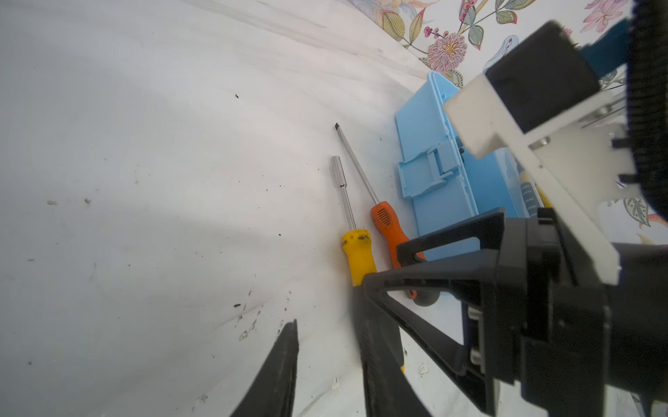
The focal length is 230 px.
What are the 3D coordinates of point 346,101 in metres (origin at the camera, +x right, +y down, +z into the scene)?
(0.020, -0.122, 0.303)

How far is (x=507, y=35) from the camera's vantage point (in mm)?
505

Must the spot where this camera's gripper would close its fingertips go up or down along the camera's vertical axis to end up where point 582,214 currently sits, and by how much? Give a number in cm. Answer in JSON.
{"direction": "up", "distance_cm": 4.6}

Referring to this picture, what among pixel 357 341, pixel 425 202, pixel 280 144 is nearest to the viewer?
pixel 357 341

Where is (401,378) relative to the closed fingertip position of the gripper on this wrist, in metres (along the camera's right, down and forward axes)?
(0.020, -0.005, -0.029)

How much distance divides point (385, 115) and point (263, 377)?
0.337 meters

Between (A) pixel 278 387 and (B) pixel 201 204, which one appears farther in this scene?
(B) pixel 201 204

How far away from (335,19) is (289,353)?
1.430ft

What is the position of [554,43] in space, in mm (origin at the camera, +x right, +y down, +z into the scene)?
(82, -54, 85)

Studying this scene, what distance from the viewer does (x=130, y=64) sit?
0.570 feet

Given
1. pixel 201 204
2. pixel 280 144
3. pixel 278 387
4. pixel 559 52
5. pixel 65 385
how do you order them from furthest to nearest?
1. pixel 280 144
2. pixel 201 204
3. pixel 65 385
4. pixel 559 52
5. pixel 278 387

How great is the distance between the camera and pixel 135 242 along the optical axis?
5.41 inches

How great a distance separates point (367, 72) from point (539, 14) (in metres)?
0.415

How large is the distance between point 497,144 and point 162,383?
0.198 m

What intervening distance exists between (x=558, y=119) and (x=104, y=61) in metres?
0.265

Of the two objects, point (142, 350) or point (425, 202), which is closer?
point (142, 350)

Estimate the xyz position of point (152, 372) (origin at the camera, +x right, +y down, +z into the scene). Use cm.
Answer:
(-9.3, 8.3, 12.2)

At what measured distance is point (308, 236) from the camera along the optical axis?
201 millimetres

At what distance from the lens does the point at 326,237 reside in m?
0.210

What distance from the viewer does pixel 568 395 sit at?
0.079 m

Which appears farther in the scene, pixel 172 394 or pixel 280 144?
pixel 280 144

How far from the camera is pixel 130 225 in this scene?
139mm

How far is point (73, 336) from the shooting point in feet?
0.369

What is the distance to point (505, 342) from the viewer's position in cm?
9.1

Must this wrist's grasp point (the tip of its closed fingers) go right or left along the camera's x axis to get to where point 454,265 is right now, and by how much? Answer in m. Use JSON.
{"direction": "right", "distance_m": 0.058}

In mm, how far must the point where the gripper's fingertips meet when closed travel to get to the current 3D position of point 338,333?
100
